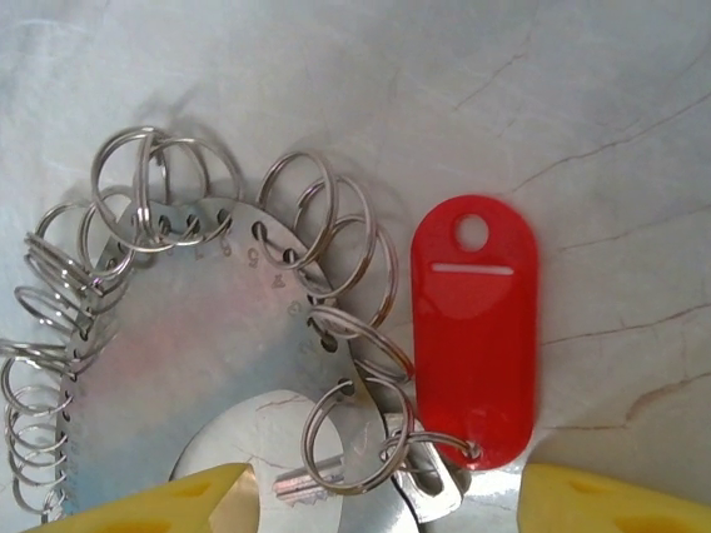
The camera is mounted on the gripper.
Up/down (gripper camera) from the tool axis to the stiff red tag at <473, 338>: up
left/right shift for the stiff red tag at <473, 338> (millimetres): right: 14
